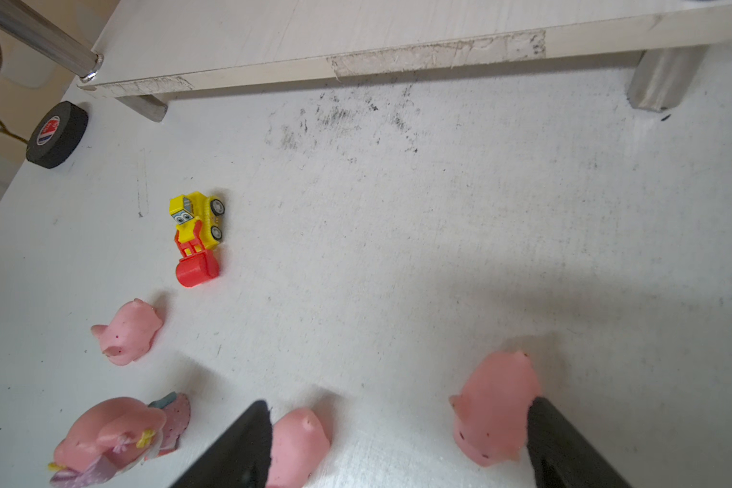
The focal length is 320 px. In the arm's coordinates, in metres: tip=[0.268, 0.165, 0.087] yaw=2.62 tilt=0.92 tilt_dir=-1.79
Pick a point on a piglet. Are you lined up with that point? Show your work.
Piglet: pixel (299, 439)
Where the gripper would land if lowered straight down: (451, 406)
Offset right in the image: about -0.077 m
Offset up in the image: about -0.016 m
Image right, in the arm's axes = (cos(yaw), sin(yaw)) = (cos(2.62), sin(2.62)) = (-0.867, 0.498)
Image up, in the arm's axes = (-sin(yaw), cos(yaw)) = (-0.498, -0.867)
Move = offset right * image right + offset up * image up = -0.077 * (-0.867, 0.498) + (-0.016) * (-0.498, -0.867) = (0.075, -0.024) m
Target = tip + move = (0.268, 0.165) + (0.075, -0.024) = (0.343, 0.141) m
Length of the move = sqrt(0.075^2 + (-0.024)^2) = 0.079 m
Lined up (within 0.02 m)? 0.079 >= 0.02, so no
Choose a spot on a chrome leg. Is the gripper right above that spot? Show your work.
Chrome leg: pixel (665, 71)
Where the gripper would land if lowered straight down: (451, 406)
Offset right in the image: about 0.119 m
Offset up in the image: about 0.141 m
Image right, in the arm's axes = (cos(yaw), sin(yaw)) = (cos(2.62), sin(2.62)) = (-0.867, 0.498)
Image up, in the arm's axes = (-sin(yaw), cos(yaw)) = (-0.498, -0.867)
Move = offset right * image right + offset up * image up = 0.119 * (-0.867, 0.498) + 0.141 * (-0.498, -0.867) = (-0.173, -0.063) m
Target = tip + move = (0.268, 0.165) + (-0.173, -0.063) = (0.095, 0.102) m
Length of the move = sqrt((-0.173)^2 + (-0.063)^2) = 0.184 m
Lined up (within 0.02 m)? 0.184 >= 0.02, so no
